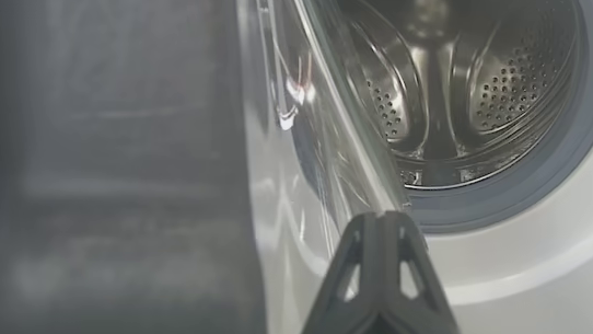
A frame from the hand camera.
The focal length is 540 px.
Input: Tell me the distance from the viewpoint to point (450, 241).
Output: 21 inches
Input: Estimate the distance between the camera and point (452, 124).
Output: 32 inches
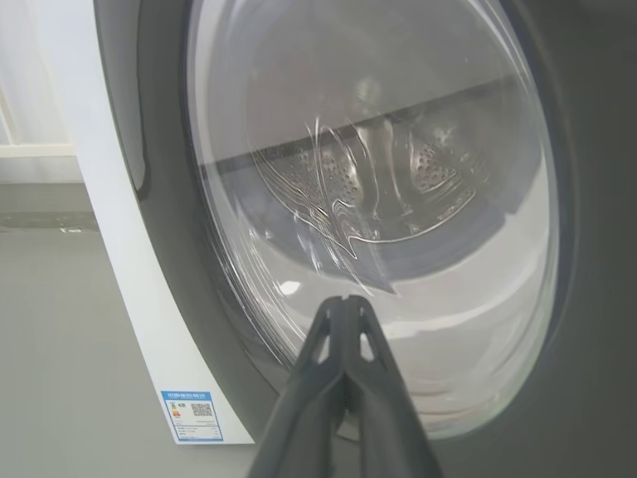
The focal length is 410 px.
Input: Tell me the distance from the viewpoint to point (100, 365).
Output: 31 inches
Input: Estimate the distance between the camera and point (230, 447).
Output: 24 inches
